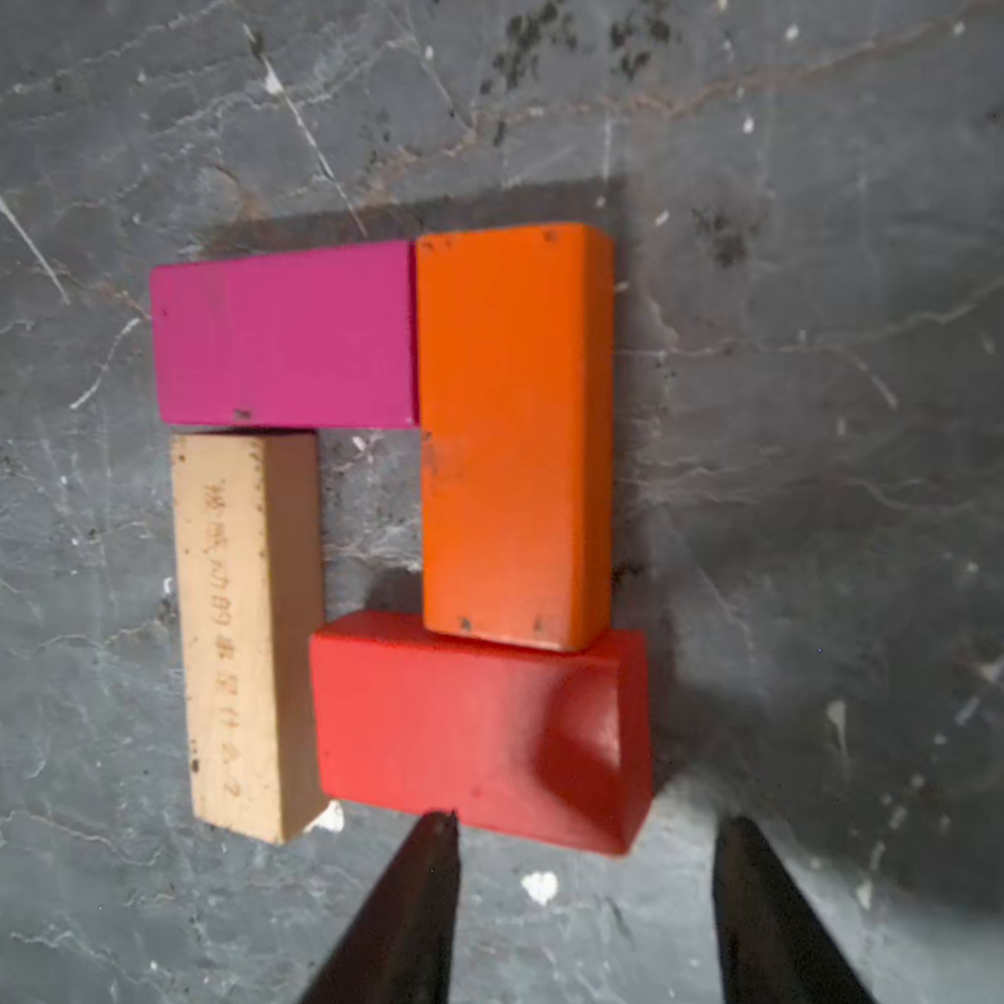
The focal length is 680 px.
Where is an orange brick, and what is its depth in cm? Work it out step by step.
Pixel: (512, 289)
Opposite edges: (424, 437), (611, 437)
Size in the image = 611 - 424 = 187 px
True size ~ 3.0 cm
Distance from the camera = focal length * true size / size in the image = 680 * 3.0 / 187 = 10.9 cm
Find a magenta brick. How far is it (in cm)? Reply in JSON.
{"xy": [283, 335], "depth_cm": 11.9}
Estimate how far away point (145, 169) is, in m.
0.15
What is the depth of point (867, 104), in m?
0.10
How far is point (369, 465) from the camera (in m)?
0.13
